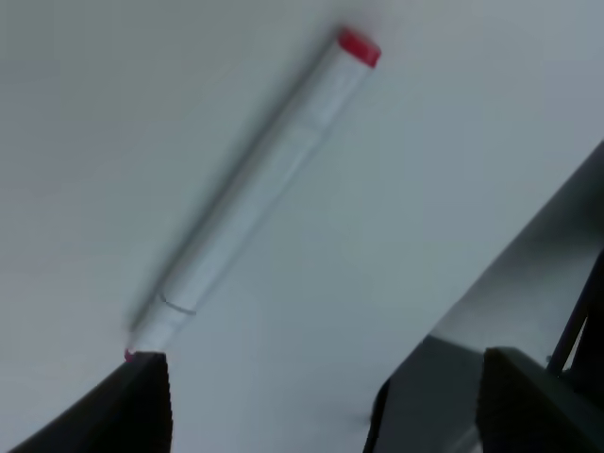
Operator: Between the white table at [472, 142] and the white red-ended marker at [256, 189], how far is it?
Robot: Approximately 3.2 inches.
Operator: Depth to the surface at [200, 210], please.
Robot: Its depth is about 8.4 inches.
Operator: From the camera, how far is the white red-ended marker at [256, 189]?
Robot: Maybe 8.2 inches.
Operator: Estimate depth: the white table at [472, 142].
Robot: Its depth is about 8.5 inches.
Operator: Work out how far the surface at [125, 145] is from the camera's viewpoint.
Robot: Close to 7.6 inches.
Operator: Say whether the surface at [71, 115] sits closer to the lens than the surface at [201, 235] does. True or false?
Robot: true
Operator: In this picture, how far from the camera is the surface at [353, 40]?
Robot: The depth is 7.4 inches.
